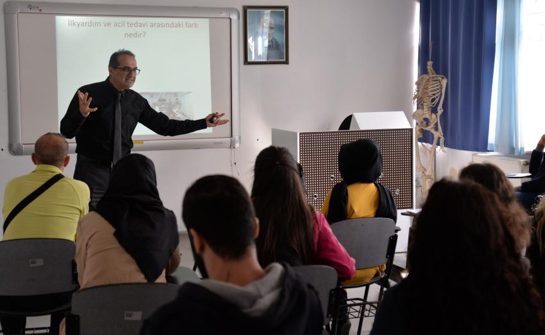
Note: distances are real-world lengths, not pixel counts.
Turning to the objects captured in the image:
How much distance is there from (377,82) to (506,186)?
14.9 ft

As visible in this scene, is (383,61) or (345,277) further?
(383,61)

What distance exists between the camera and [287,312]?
1175mm

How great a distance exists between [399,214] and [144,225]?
10.7 ft

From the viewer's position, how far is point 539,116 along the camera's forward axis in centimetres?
504

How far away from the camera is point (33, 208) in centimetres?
267

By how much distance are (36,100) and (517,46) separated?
4.30 m

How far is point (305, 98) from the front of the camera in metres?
6.34

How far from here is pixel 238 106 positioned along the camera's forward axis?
604cm

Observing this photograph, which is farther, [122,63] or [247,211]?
[122,63]

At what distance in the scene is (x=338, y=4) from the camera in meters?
6.33

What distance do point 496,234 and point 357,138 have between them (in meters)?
3.03

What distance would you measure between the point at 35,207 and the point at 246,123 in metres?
3.68

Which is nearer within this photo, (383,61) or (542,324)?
(542,324)

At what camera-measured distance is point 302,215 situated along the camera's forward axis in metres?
2.21

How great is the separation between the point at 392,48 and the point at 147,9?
2.67 m

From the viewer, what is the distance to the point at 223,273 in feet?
3.91

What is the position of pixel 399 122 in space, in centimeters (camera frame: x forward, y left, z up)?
(542, -117, 42)

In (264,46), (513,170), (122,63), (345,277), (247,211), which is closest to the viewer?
(247,211)

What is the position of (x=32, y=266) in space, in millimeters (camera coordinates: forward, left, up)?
(2426, 986, -408)

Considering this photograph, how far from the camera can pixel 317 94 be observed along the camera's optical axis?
6367 millimetres

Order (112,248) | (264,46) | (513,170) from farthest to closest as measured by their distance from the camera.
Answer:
(264,46)
(513,170)
(112,248)

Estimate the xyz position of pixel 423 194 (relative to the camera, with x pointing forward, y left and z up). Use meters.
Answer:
(6.32, -1.62, -0.29)
